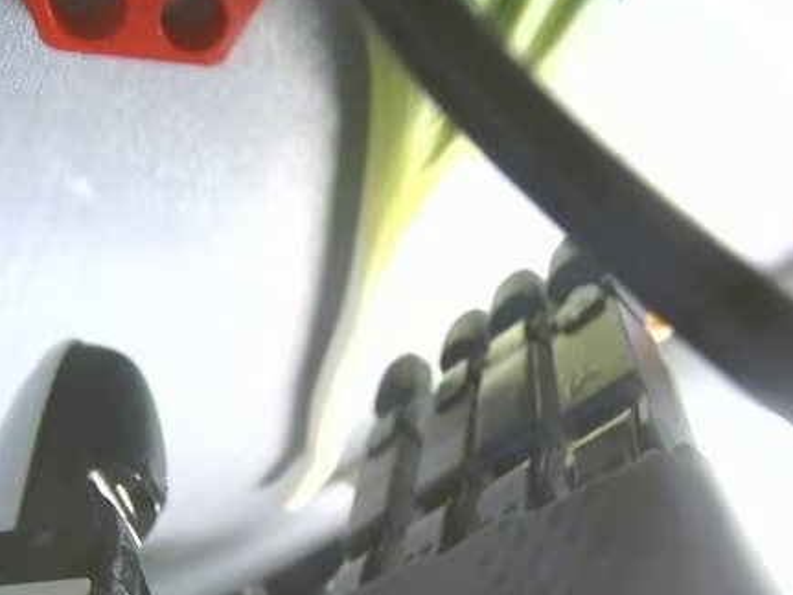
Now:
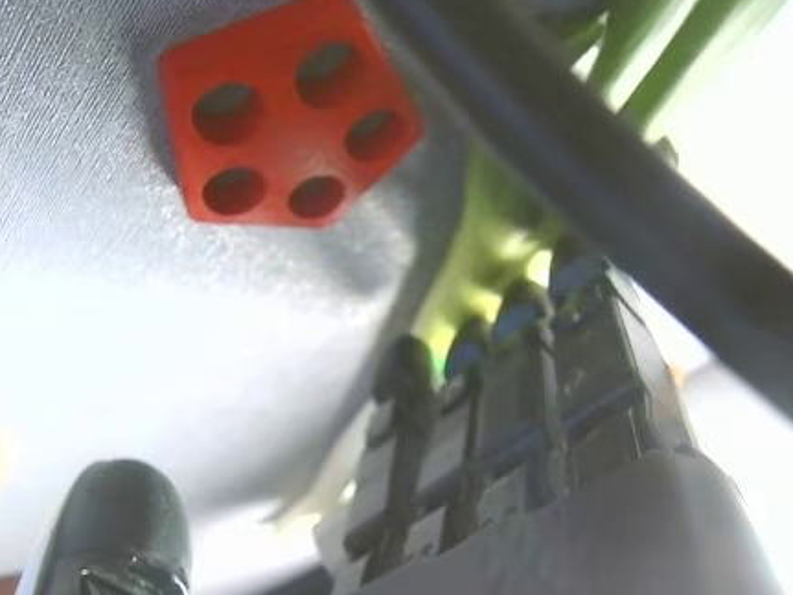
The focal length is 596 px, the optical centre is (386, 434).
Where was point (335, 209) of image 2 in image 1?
[222, 38]
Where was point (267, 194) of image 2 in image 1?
[130, 11]
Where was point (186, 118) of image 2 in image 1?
out of view
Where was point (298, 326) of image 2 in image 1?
[231, 221]
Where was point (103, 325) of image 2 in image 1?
[0, 210]
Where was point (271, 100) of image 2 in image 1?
out of view
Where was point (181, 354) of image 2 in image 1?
[102, 254]
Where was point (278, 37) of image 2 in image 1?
out of view
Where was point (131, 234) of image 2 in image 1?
out of view
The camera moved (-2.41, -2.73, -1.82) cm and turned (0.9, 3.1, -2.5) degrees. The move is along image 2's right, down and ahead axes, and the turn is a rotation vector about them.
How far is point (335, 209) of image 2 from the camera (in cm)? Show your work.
Match in image 1: (222, 38)
Lens distortion: small
With the camera's turn undone = (222, 38) rotated by (-0.9, -3.1, 2.5) degrees = (206, 38)
Parallax in y = 38 − 209 = -171 px
Pixels from centre = 38 − 434 = -396 px
Depth = (focal length × move down − pixels from centre × move ahead) / parallax = (596 × (-2.73) − (-396) × (-1.82)) / (-171) = (-1627.08 − 720.72) / (-171) = -2347.8 / (-171) = 13.7 cm
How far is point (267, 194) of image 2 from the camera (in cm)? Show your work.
Match in image 1: (130, 11)
Lens distortion: small
With the camera's turn undone = (130, 11) rotated by (-0.9, -3.1, 2.5) degrees = (113, 3)
Parallax in y = 3 − 194 = -191 px
Pixels from centre = 3 − 434 = -431 px
Depth = (focal length × move down − pixels from centre × move ahead) / parallax = (596 × (-2.73) − (-431) × (-1.82)) / (-191) = (-1627.08 − 784.42) / (-191) = -2411.5 / (-191) = 12.6 cm
